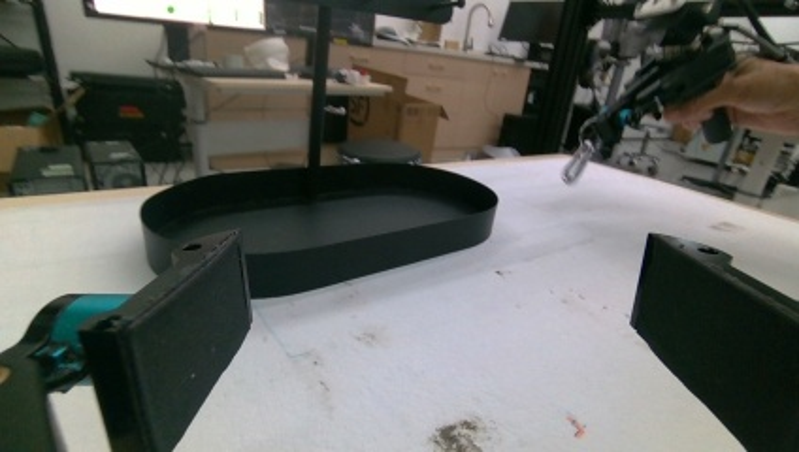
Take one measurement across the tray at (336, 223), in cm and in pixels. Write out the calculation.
Actual span: about 24.9 cm
Edges: (146, 243), (492, 215)
Span in the image = sqrt((492 - 146)^2 + (243 - 215)^2) = 347 px
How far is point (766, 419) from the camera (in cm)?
6.4
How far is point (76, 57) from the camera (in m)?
2.42
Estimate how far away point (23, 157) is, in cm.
127.8
